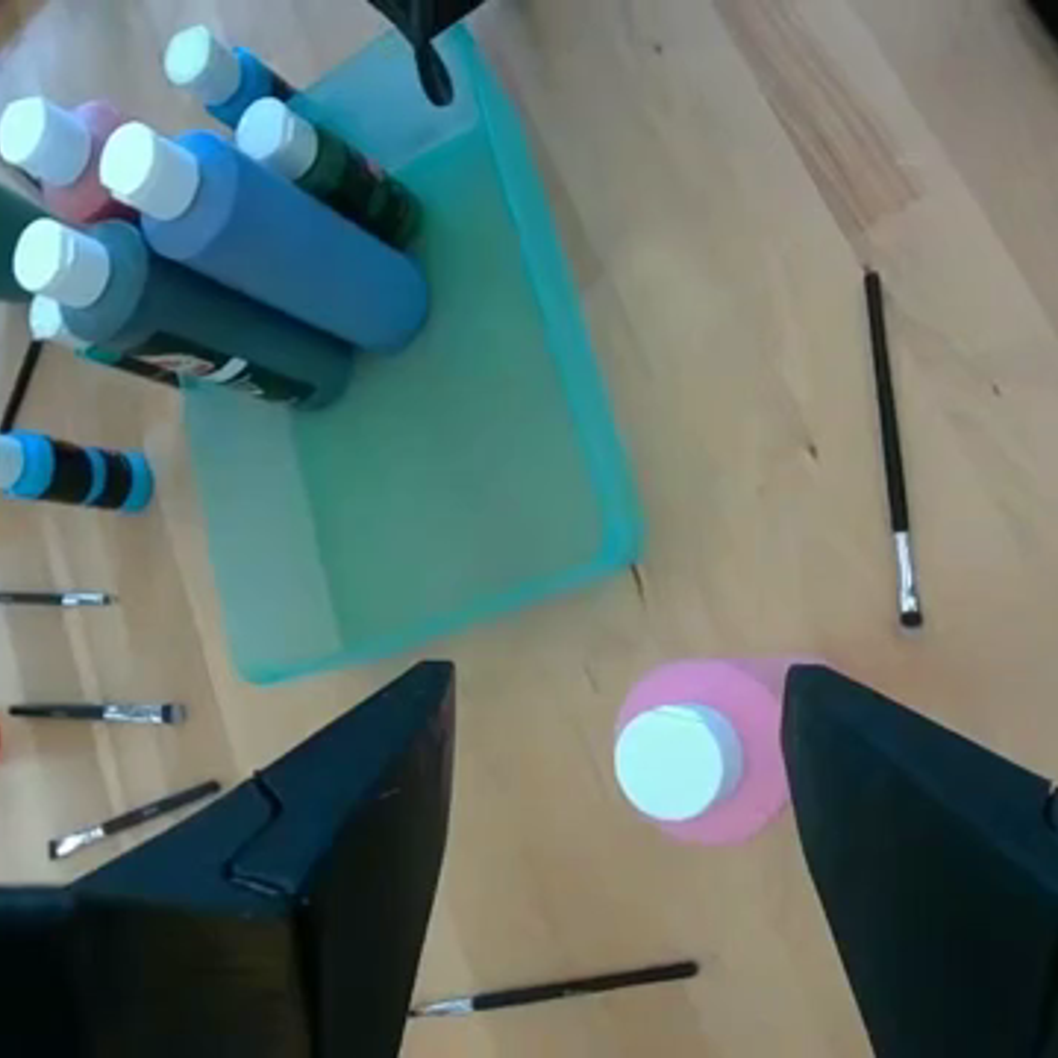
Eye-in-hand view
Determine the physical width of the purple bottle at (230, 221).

around 0.048 m

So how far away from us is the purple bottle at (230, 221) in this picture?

around 0.353 m

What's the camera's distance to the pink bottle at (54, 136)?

around 0.360 m

